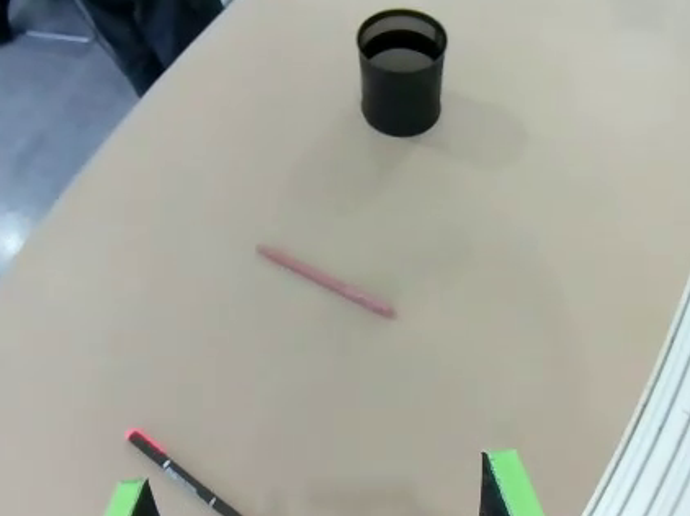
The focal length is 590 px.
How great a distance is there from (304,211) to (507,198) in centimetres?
19.6

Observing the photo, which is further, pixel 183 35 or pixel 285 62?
pixel 183 35

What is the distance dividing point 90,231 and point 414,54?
1.226ft

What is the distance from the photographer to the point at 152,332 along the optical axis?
529mm

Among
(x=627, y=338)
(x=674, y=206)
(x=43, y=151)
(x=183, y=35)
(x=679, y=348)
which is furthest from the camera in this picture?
(x=43, y=151)

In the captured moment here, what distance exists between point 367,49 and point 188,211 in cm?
23.7

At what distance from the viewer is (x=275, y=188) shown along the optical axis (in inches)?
22.85

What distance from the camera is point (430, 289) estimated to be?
52.9cm

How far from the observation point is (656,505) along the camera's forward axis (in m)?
0.556

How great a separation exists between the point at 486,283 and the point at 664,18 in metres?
0.461

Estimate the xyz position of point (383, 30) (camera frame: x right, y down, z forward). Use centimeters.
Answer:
(3.9, -22.2, 55.0)

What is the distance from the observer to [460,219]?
1.821 ft

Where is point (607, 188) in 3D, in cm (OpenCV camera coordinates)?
(26.5, -7.4, 56.0)

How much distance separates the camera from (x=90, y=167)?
1.998 feet

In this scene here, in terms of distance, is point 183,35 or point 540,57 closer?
point 540,57

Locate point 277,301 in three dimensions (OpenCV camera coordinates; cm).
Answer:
(-6.1, 3.9, 53.4)

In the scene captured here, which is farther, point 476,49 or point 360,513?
point 476,49

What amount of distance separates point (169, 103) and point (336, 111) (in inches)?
7.43

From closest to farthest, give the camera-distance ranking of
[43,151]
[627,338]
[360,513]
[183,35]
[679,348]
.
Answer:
[360,513]
[627,338]
[679,348]
[183,35]
[43,151]

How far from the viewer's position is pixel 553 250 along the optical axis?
537 millimetres

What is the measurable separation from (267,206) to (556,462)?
0.357 meters

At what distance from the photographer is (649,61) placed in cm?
62.4

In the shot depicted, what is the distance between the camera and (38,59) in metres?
1.988
